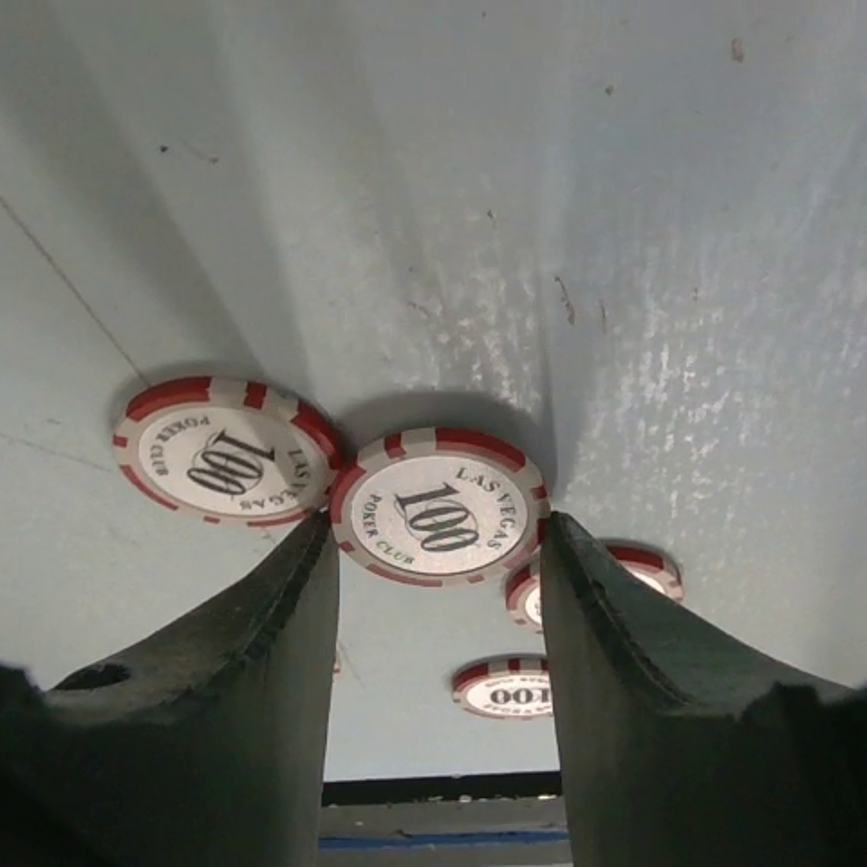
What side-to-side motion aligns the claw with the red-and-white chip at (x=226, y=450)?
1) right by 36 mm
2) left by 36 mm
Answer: 2)
